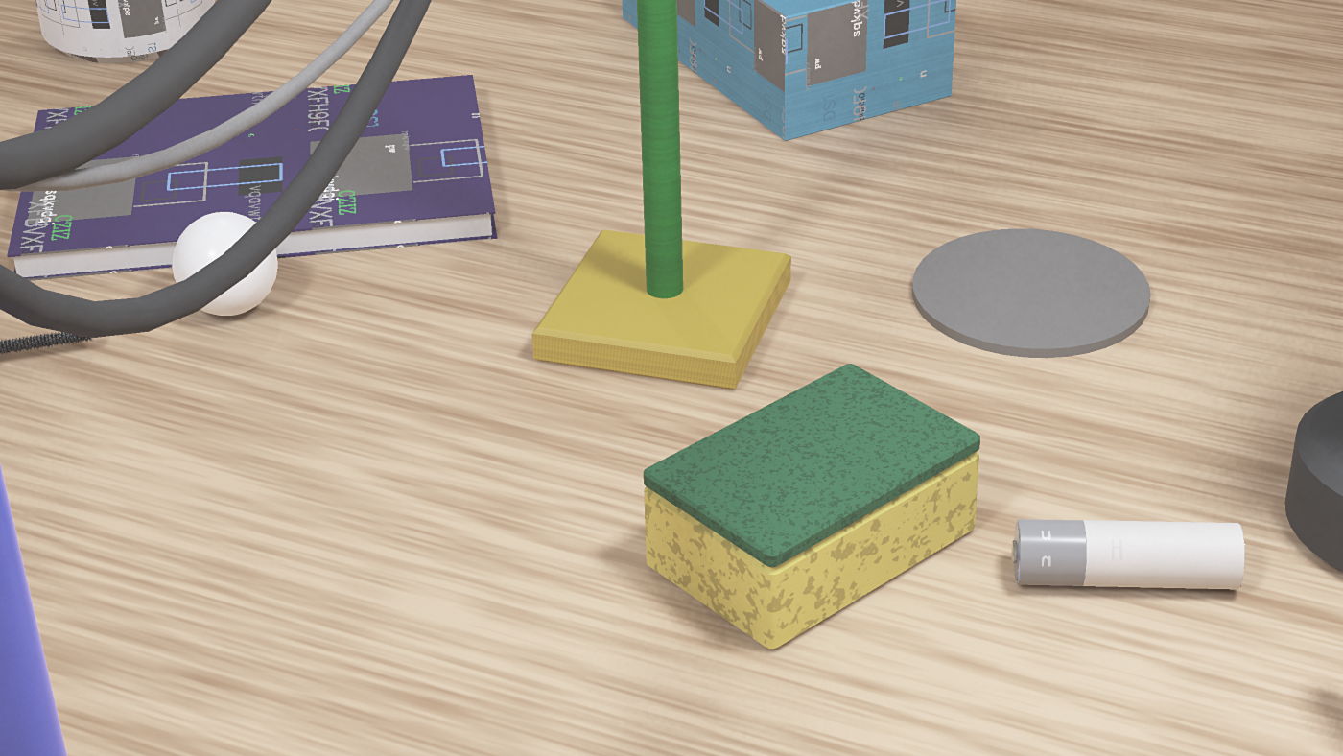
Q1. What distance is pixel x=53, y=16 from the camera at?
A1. That's 104.7 centimeters.

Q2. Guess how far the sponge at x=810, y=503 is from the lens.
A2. I'd say 68.2 centimeters.

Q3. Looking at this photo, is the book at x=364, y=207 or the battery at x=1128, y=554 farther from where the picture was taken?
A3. The book, I'd say.

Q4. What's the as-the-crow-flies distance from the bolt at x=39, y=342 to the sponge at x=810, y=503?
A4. They're about 32.1 centimeters apart.

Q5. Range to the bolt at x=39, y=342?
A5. Its depth is about 83.0 centimeters.

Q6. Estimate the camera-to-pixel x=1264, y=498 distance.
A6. 74.4 centimeters or so.

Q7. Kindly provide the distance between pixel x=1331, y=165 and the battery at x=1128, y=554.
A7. The distance is about 32.0 centimeters.

